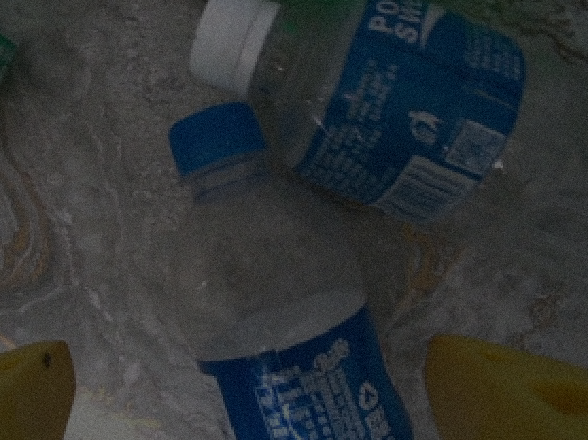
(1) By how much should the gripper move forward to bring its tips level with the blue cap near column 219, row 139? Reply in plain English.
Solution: 6.0 cm more.
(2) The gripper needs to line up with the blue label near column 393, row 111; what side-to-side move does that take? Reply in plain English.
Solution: 3.6 cm to the right to line up with the blue label near column 393, row 111.
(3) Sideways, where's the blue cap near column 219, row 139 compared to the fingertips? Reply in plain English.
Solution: 0.9 cm to the left.
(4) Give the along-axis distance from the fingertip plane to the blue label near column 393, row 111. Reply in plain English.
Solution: 4.0 cm in the pointing direction.
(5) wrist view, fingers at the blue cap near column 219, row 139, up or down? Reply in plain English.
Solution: That's a move up.
